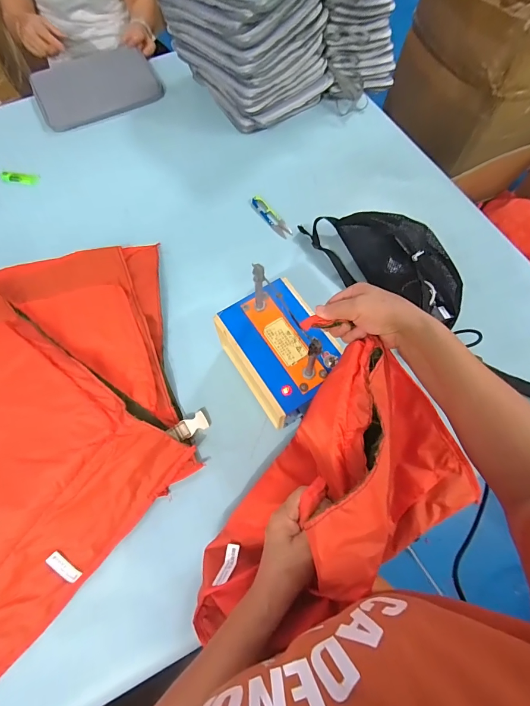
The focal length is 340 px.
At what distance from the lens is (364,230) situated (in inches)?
24.88

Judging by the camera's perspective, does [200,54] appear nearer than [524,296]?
No

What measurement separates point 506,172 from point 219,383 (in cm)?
90.5

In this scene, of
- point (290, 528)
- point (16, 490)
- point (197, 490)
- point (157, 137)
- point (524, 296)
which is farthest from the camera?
point (157, 137)

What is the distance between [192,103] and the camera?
803mm

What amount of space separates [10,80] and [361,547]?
147.4 centimetres

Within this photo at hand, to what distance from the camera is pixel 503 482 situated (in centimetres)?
31.1

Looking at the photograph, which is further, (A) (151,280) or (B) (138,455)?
(A) (151,280)

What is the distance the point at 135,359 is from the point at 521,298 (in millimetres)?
694

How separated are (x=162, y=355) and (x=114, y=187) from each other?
1.410 feet

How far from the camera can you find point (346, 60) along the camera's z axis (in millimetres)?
739

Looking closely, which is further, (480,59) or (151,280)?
(480,59)

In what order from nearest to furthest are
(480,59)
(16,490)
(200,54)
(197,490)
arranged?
1. (16,490)
2. (197,490)
3. (200,54)
4. (480,59)

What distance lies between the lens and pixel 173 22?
685 mm

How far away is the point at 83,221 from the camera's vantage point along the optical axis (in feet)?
2.367

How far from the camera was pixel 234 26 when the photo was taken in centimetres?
59.4

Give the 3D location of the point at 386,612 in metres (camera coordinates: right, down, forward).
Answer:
(0.085, 0.182, 0.238)

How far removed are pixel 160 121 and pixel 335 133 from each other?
0.406 meters

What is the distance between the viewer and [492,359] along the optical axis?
659mm

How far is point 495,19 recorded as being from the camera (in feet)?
3.248

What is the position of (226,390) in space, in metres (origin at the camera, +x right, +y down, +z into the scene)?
(-0.065, 0.064, 0.573)

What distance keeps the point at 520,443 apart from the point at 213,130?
0.837 metres

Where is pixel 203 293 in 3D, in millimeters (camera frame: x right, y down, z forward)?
(-116, -112, 640)
